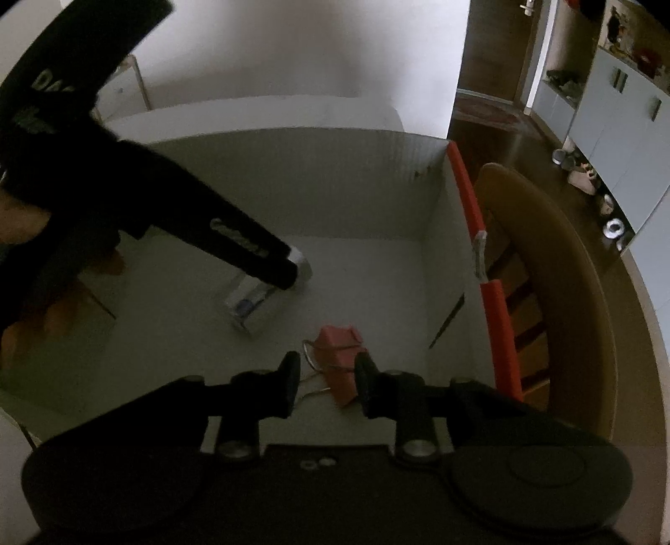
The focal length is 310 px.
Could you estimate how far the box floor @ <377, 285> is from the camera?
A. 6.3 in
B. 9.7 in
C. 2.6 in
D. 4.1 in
B
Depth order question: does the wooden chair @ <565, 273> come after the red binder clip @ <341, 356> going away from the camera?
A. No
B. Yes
B
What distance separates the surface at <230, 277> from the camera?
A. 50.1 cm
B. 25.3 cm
B
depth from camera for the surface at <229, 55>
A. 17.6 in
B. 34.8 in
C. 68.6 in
B
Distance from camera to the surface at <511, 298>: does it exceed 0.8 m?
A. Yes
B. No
B
